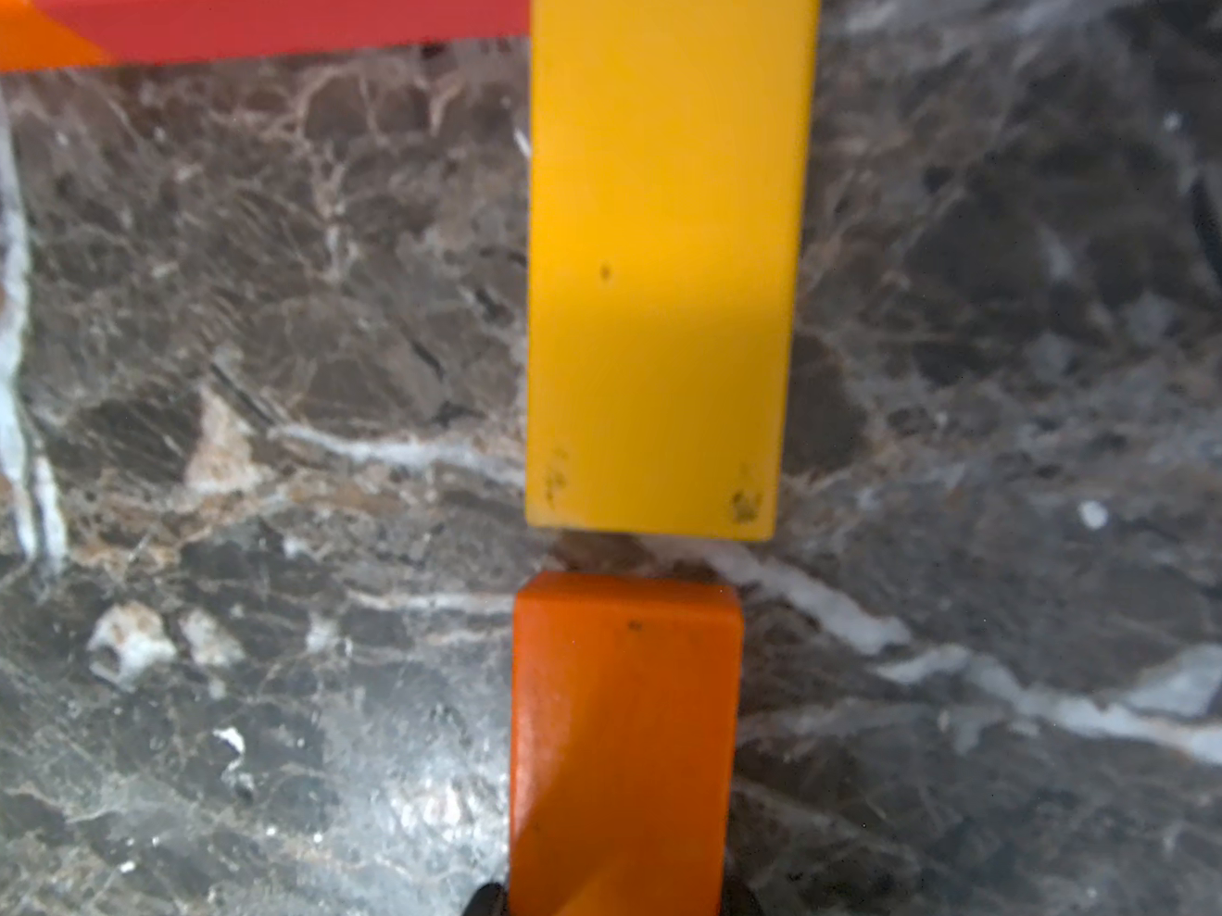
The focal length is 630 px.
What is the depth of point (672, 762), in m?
0.08
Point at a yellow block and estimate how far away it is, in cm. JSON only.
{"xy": [673, 64], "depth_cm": 6.3}
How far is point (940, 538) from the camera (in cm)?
8.2
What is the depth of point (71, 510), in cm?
10.1
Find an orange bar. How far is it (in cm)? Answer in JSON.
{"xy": [629, 651], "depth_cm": 7.7}
